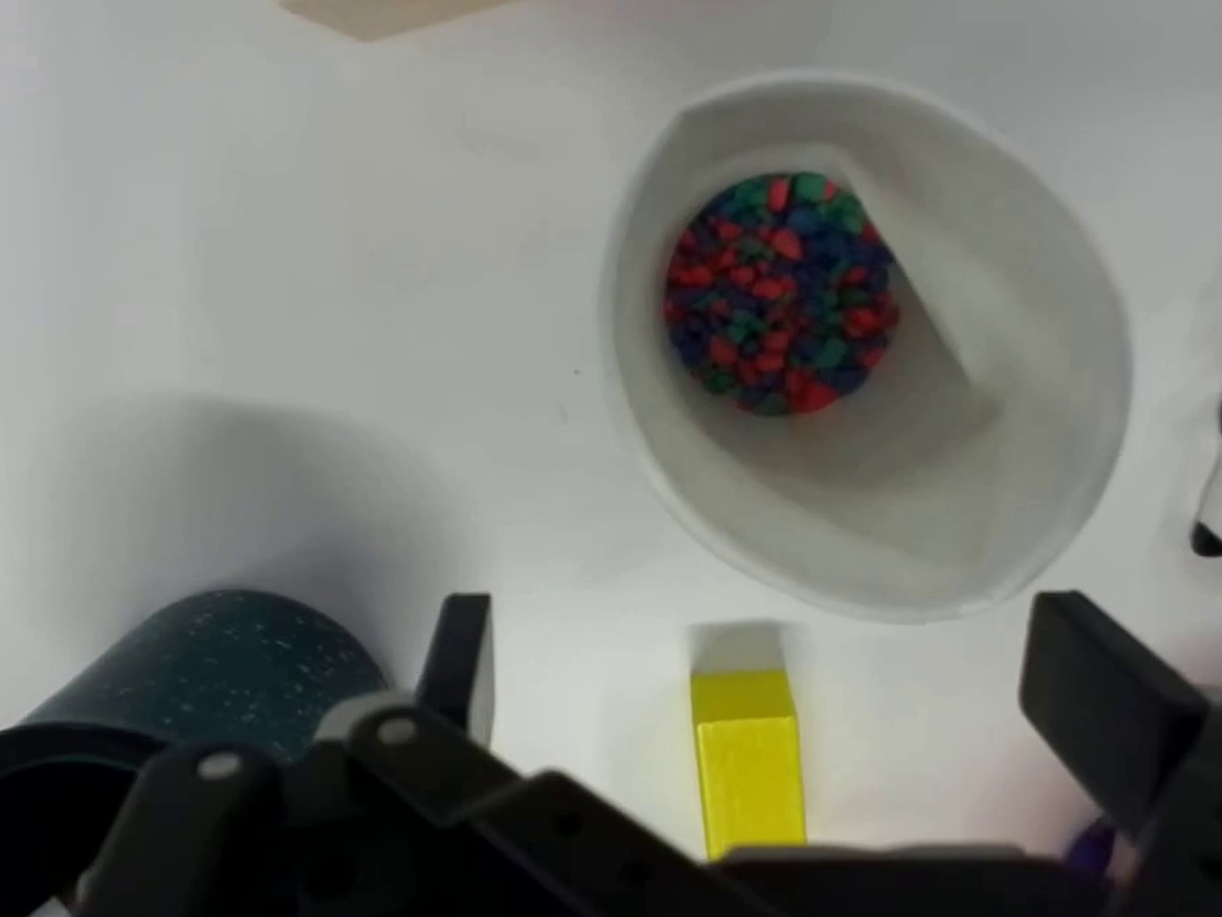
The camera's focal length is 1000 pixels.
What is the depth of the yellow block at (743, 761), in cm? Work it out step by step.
Actual size ≈ 2.8 cm
Edges: (698, 766), (798, 756)
Apparent size = √((798 - 698)² + (766 - 756)²) = 100 px
Distance from the camera = focal length × actual size / apparent size = 1000 × 2.8 / 100 = 28.0 cm
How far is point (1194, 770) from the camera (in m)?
0.094
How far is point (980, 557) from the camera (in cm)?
18.0
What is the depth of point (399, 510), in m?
0.293
